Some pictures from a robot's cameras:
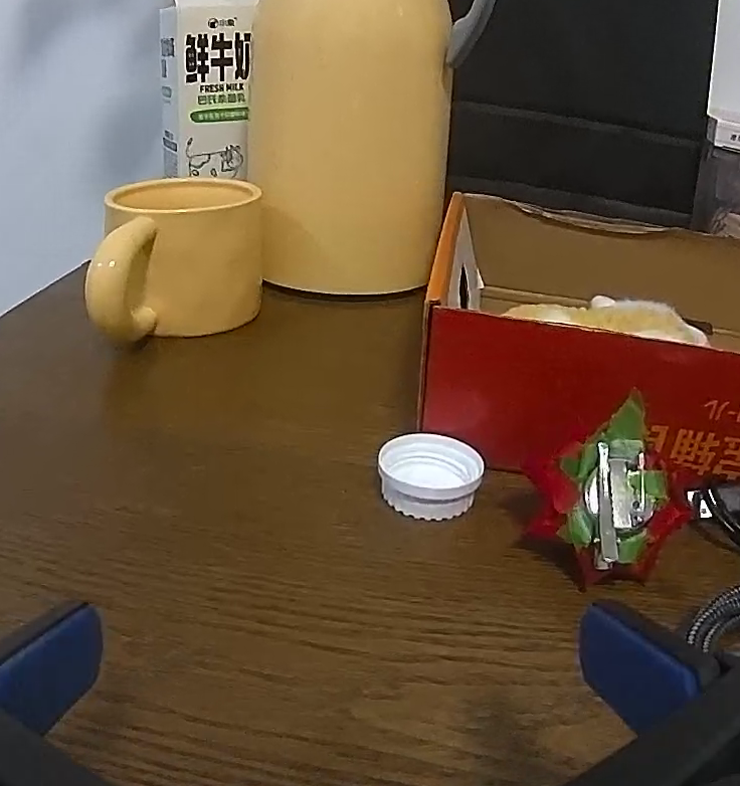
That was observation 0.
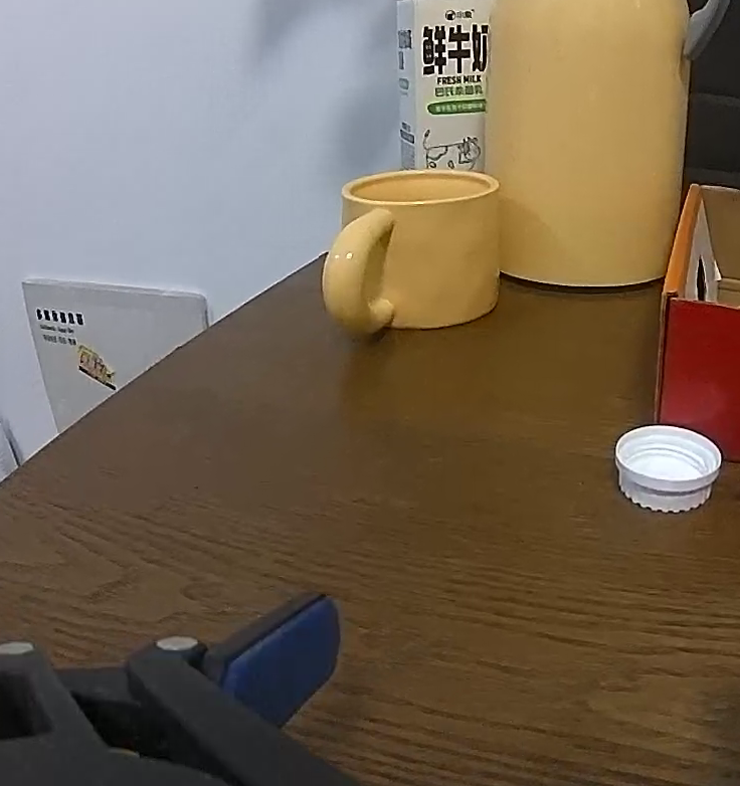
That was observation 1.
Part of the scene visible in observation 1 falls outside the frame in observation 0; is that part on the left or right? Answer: Left
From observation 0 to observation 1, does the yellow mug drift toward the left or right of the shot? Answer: Right
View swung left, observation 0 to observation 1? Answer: Yes
